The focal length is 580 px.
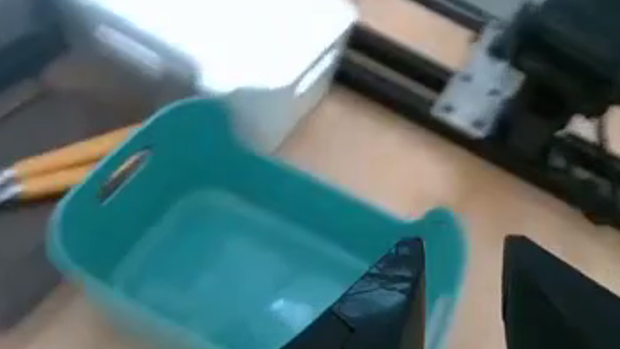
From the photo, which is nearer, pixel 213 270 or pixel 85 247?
pixel 85 247

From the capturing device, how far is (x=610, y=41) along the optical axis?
382 mm

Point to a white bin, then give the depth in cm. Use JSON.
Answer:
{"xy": [201, 13], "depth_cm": 44.2}

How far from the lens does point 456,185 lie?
1.552 ft

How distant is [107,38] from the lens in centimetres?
42.6

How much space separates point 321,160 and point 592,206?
0.781 ft

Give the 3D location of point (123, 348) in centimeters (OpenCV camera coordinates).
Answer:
(-10.5, 9.9, 34.8)

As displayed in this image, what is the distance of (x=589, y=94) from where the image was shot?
41.0cm

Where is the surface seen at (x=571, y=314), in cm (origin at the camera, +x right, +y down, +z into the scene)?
(3.3, 1.8, 6.8)

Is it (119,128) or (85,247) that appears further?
(119,128)

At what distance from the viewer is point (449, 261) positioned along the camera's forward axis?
0.34 meters

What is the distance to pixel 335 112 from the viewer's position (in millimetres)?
509

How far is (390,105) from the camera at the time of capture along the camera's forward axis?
51.8cm

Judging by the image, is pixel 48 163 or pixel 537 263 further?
pixel 48 163

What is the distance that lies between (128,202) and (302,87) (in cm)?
14.9

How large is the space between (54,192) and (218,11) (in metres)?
0.17

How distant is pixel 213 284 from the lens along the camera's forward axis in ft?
1.24

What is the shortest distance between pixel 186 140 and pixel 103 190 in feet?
0.22
